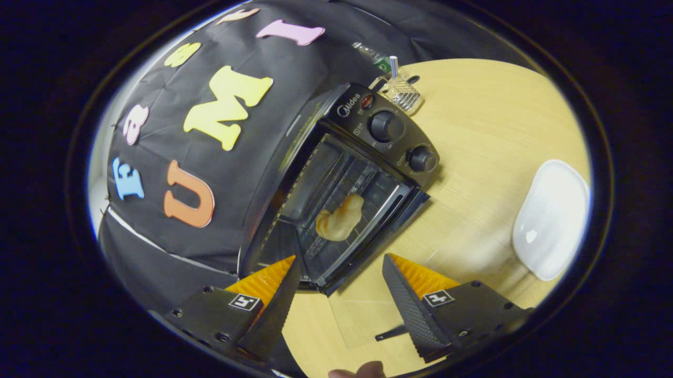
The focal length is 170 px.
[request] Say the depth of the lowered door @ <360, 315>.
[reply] ~212 mm
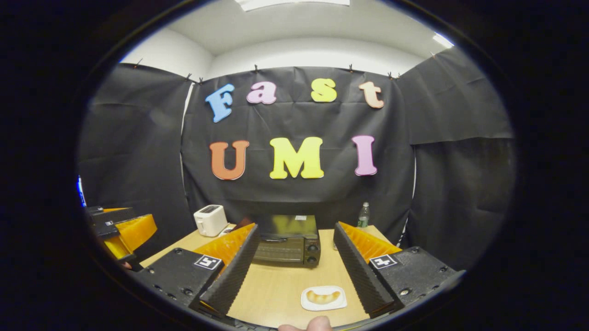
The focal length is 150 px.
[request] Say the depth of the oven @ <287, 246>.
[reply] ~459 mm
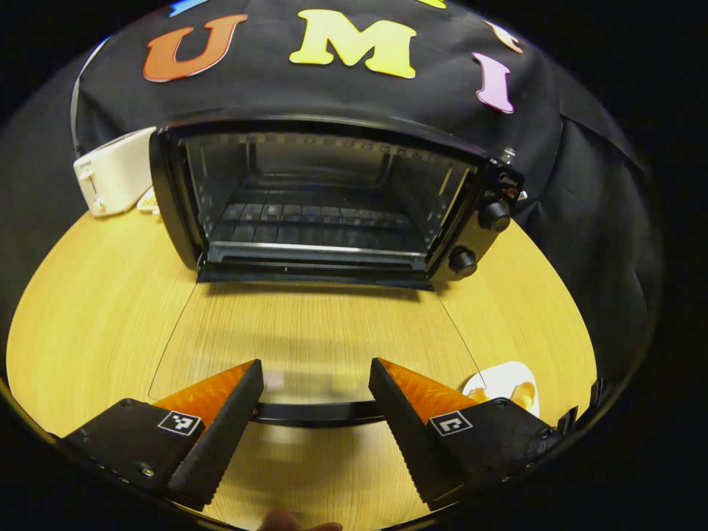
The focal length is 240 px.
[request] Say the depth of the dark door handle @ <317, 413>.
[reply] ~125 mm
